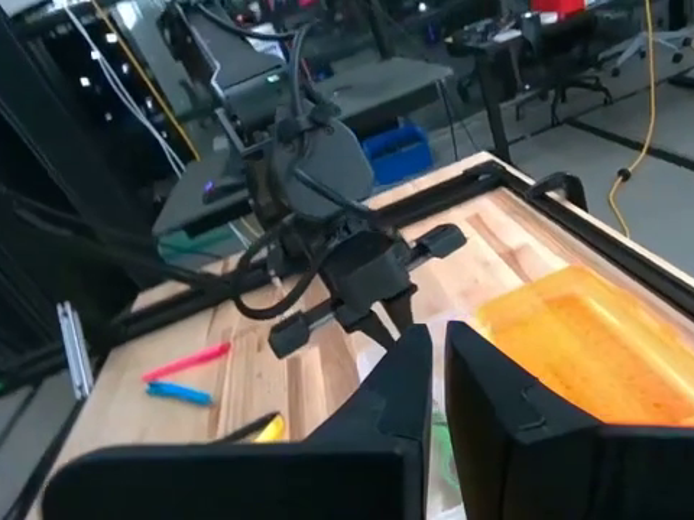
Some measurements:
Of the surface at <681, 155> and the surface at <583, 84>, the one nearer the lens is the surface at <681, 155>.
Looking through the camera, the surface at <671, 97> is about 297 centimetres away.
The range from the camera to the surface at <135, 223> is 331 centimetres.
